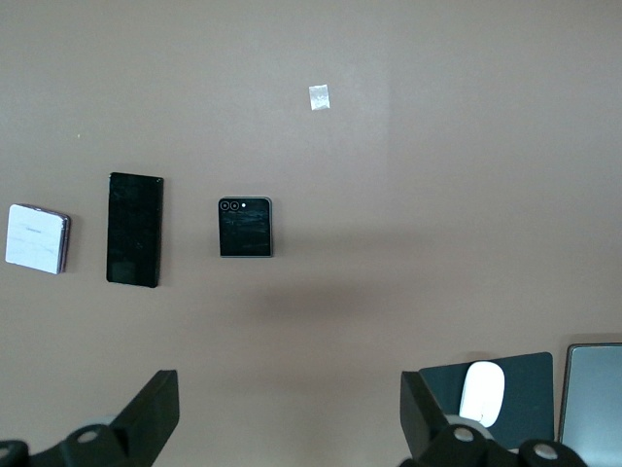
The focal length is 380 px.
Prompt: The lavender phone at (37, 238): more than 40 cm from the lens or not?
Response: yes

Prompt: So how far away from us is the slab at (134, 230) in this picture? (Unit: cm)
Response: Approximately 52.2 cm.

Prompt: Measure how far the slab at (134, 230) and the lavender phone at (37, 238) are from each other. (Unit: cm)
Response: Just about 13.6 cm.

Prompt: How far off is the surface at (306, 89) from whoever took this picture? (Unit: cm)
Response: Its depth is about 49.0 cm.

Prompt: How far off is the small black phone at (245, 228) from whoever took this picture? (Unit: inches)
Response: 20.6 in.

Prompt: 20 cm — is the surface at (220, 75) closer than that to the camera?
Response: no

